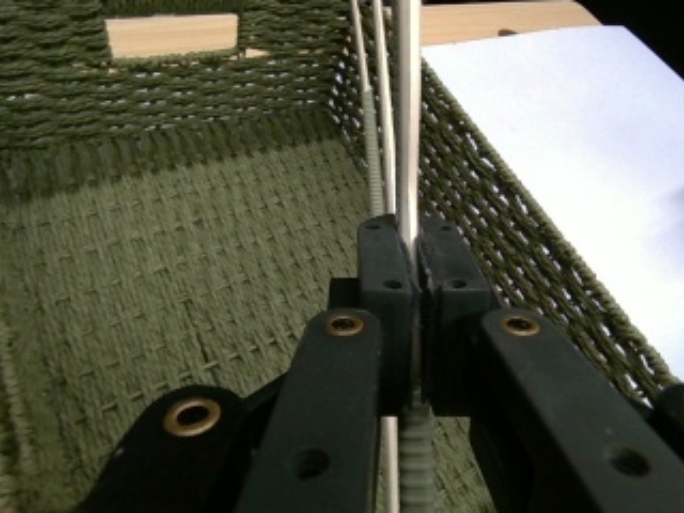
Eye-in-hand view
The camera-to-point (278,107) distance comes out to 39.2 centimeters.
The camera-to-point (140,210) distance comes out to 31.8 centimeters.
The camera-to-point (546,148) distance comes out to 49.2 centimeters.
